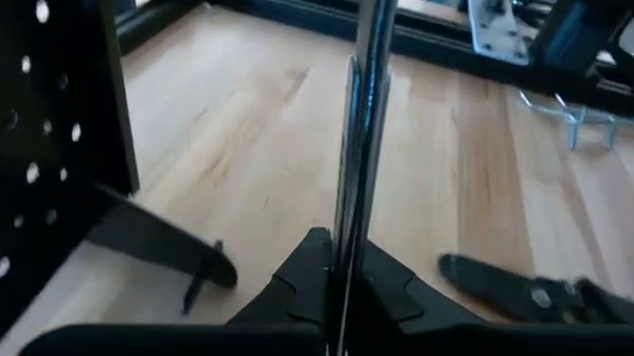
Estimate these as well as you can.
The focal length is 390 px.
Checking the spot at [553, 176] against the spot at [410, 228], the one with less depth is the spot at [410, 228].
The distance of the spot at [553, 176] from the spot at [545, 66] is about 133 mm.
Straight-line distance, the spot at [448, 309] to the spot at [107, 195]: 151 mm.
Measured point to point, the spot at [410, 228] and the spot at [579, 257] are 103 mm apart.
